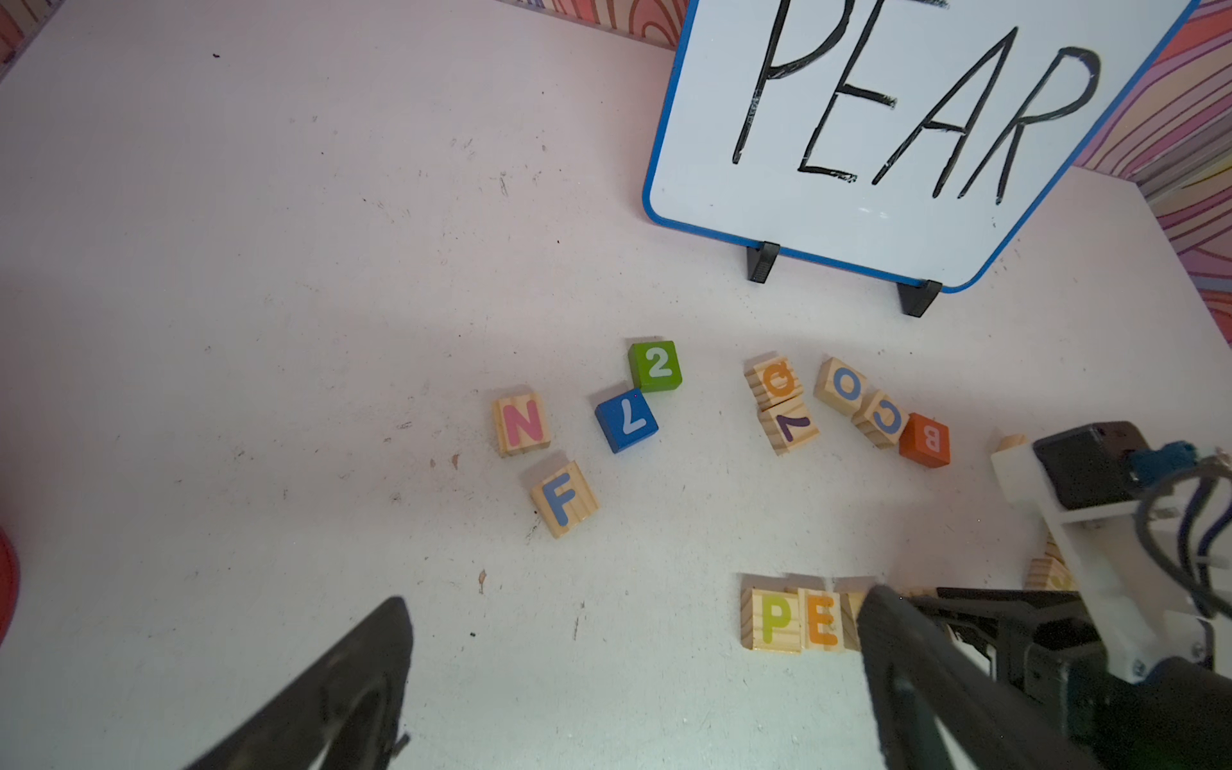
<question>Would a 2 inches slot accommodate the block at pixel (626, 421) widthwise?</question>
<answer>Yes</answer>
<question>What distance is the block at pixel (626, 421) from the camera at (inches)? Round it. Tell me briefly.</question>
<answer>From the viewpoint of this photo, the block at pixel (626, 421) is 10 inches away.</answer>
